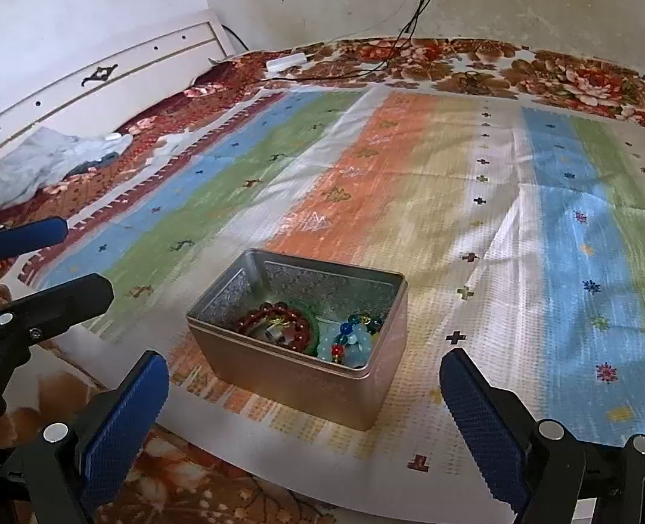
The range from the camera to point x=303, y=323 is 31.6cm.
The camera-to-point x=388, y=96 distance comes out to 80.4cm.
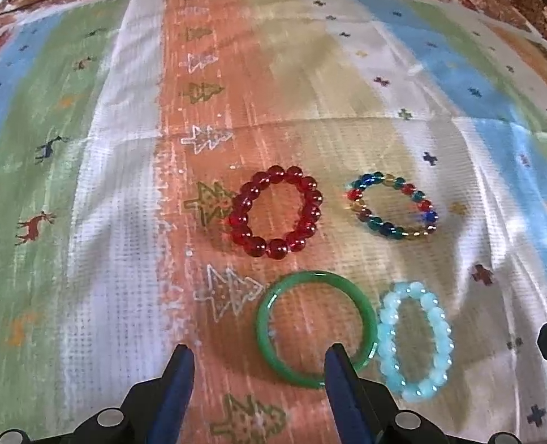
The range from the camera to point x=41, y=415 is 14.6cm.
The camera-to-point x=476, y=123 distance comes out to 33.2cm.
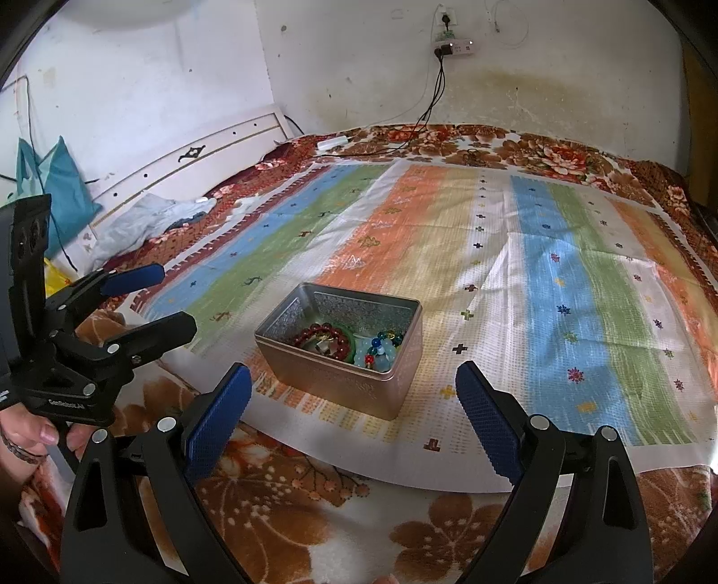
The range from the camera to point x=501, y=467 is 6.6cm.
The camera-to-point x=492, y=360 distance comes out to 26.1cm.
